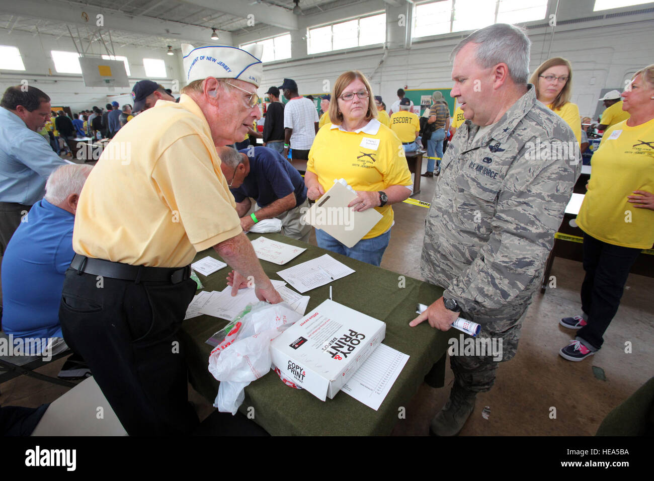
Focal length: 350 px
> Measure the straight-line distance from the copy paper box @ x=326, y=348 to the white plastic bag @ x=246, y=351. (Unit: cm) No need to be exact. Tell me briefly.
Looks like 23 centimetres.
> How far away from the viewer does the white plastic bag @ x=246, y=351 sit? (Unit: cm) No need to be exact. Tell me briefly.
The white plastic bag @ x=246, y=351 sits about 102 centimetres away.
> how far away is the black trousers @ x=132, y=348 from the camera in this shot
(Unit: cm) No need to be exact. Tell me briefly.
Roughly 106 centimetres from the viewpoint.
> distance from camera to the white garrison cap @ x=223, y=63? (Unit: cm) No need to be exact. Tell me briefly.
110 centimetres or so.
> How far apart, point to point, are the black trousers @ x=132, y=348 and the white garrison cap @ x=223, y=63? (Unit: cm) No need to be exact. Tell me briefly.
The distance is about 92 centimetres.
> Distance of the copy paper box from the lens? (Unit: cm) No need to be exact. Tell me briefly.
Looks like 104 centimetres.
